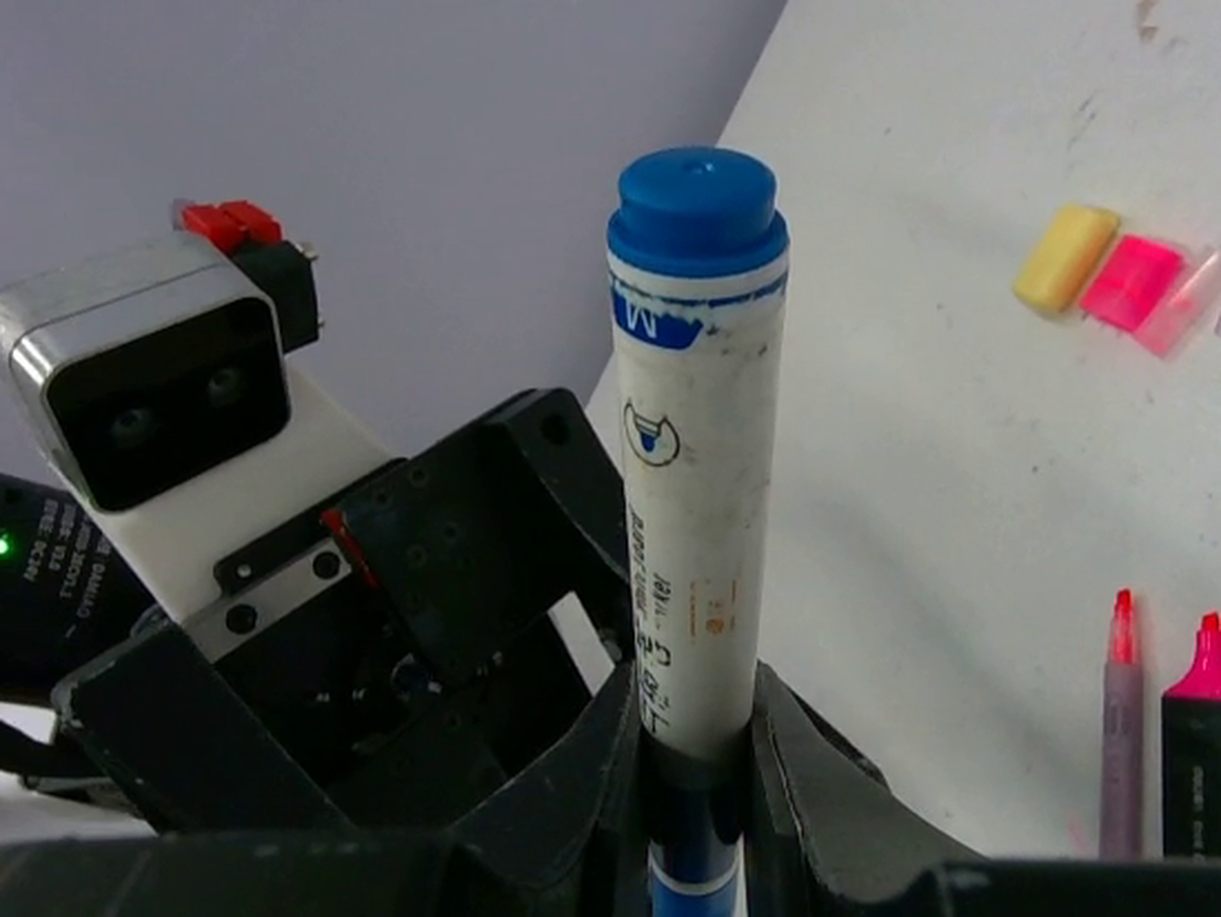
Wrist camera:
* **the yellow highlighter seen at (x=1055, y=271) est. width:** 0.023 m
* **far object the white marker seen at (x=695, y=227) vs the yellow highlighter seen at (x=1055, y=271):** the yellow highlighter
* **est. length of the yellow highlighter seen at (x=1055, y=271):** 0.043 m
